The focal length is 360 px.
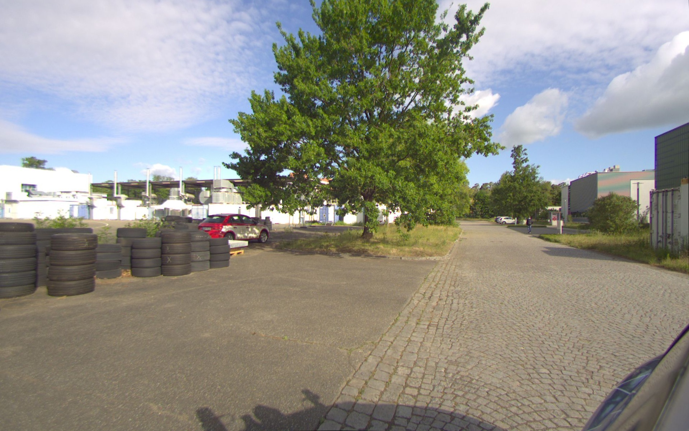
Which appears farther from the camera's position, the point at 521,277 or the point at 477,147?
the point at 477,147

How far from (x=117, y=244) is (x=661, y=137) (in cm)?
5300

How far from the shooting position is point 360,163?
10.6m

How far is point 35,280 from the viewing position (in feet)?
20.5

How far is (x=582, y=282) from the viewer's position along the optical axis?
8093 mm

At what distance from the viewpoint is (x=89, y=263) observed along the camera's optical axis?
7.65 metres

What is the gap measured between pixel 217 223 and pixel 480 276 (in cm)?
1121

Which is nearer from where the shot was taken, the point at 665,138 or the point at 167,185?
the point at 665,138

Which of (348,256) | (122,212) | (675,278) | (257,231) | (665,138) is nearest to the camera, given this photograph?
(675,278)

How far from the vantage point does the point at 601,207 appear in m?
26.8

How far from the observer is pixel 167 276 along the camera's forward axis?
27.4ft

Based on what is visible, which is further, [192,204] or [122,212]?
[122,212]

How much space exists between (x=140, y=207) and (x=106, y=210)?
886cm

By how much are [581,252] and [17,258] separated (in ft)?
58.4

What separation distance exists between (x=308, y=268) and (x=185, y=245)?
318 cm

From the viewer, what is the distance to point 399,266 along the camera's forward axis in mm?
10449

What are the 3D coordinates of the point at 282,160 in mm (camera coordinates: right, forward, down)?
(-2263, 14156, -1944)

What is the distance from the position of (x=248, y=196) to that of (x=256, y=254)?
6.95 ft

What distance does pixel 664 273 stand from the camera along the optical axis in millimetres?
9303

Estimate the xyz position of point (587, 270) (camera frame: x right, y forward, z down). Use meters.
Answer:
(6.88, 9.91, 1.57)

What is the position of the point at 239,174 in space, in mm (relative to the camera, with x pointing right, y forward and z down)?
(-3972, 14107, -1392)

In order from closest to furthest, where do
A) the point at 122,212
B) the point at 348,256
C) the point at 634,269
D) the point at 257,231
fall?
the point at 634,269 → the point at 348,256 → the point at 257,231 → the point at 122,212

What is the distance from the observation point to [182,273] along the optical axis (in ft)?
28.3
